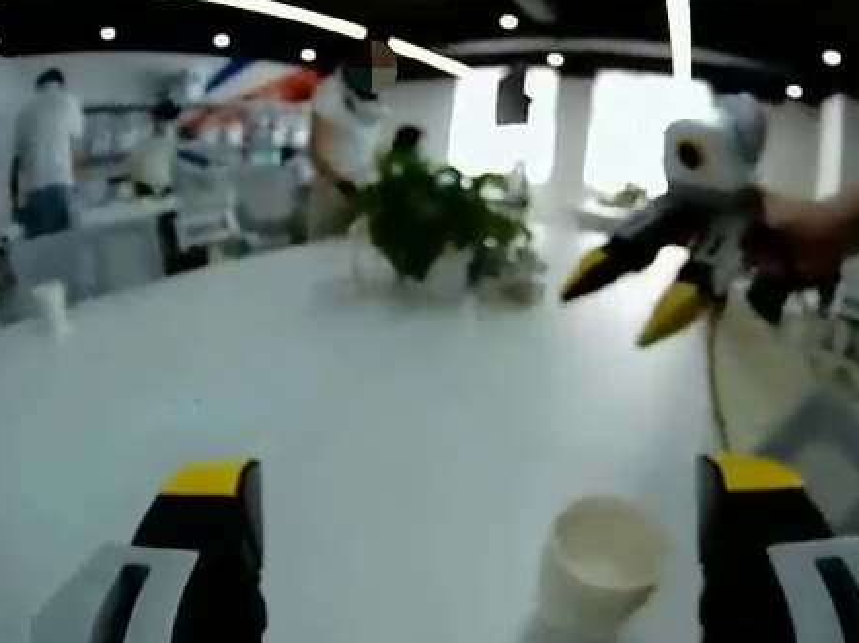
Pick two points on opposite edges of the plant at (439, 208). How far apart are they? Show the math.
True span ≈ 30.2 cm
Opposite edges: (370, 240), (504, 180)
Span in the image = √((504 - 370)² + (240 - 180)²) = 147 px
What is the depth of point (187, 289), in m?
0.797
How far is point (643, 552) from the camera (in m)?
0.181
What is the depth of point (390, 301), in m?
0.849
